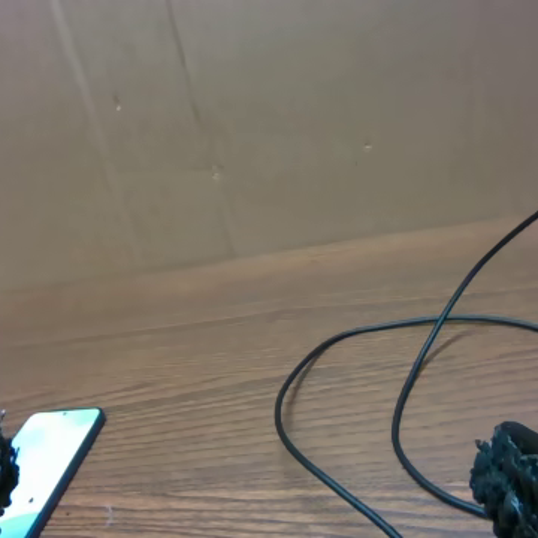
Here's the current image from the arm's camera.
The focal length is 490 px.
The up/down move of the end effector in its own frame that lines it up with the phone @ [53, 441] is 22 centimetres down.
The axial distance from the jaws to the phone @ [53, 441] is 22 centimetres.
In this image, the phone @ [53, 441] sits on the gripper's left.
